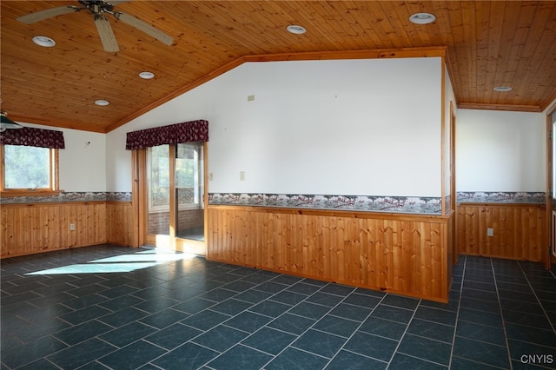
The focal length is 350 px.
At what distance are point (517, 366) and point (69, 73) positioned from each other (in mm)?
5724

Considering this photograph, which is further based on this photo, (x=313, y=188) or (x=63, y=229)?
(x=63, y=229)

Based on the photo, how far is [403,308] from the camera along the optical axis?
132 inches

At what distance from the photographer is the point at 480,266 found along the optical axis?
4996 millimetres

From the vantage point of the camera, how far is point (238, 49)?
4676 millimetres

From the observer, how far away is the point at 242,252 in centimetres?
506

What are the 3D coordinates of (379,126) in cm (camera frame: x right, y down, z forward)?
(115, -66, 396)

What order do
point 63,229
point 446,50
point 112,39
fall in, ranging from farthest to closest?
point 63,229
point 446,50
point 112,39

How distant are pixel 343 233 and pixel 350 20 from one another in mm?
2306

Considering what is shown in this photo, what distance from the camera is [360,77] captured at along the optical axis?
13.5 ft

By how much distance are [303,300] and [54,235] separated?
16.8ft

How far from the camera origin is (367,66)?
13.3ft

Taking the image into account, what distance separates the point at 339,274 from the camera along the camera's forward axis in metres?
4.20

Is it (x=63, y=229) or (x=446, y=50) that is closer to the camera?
(x=446, y=50)

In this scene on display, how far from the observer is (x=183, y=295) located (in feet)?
12.2

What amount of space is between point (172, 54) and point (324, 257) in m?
3.29

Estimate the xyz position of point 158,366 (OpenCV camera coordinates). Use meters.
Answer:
(-0.79, 1.20, 2.31)

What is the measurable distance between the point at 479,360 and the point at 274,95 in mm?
3706

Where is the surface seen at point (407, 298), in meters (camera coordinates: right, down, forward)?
(1.36, 1.19, 3.67)

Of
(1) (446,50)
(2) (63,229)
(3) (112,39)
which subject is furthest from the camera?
(2) (63,229)

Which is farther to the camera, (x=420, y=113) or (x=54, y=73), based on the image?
(x=54, y=73)

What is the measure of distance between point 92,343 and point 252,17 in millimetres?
3302

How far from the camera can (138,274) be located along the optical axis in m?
4.61
